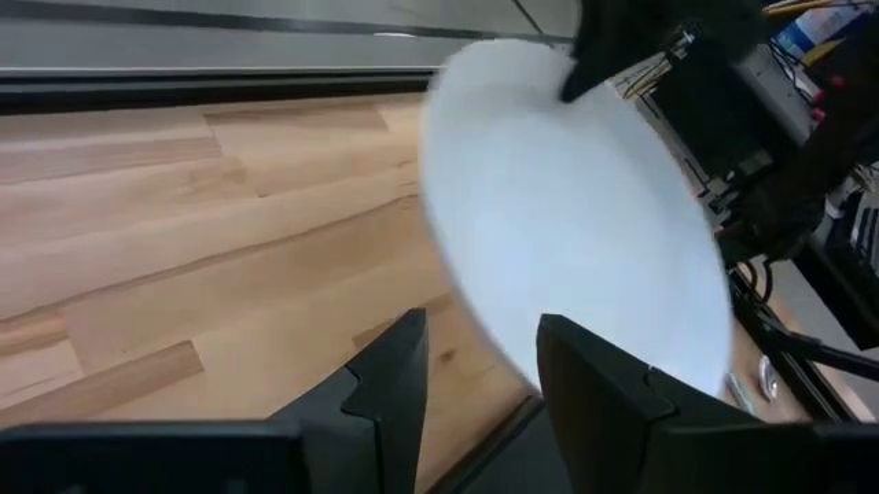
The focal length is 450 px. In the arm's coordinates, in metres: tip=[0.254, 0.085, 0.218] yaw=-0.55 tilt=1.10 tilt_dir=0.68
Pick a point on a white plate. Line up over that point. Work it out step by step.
White plate: at (569, 224)
Going straight down, the gripper lands at: (258, 477)
Error right in the picture ≈ 0.132 m
Error up in the picture ≈ 0.144 m
Picture right, in the arm's axes = (cos(yaw), sin(yaw)) = (cos(-0.55), sin(-0.55)) = (0.853, -0.523)
Picture up, in the arm's axes = (-sin(yaw), cos(yaw)) = (0.523, 0.853)
Move = error right · picture right + error up · picture up = 0.132 · (0.853, -0.523) + 0.144 · (0.523, 0.853) = (0.188, 0.054) m
Goal = tip + move = (0.254, 0.085) + (0.188, 0.054) = (0.442, 0.139) m
Distance to move = √(0.188² + 0.054²) = 0.196 m
Lined up before the move (within 0.02 m)? 0.196 ≥ 0.02, so no
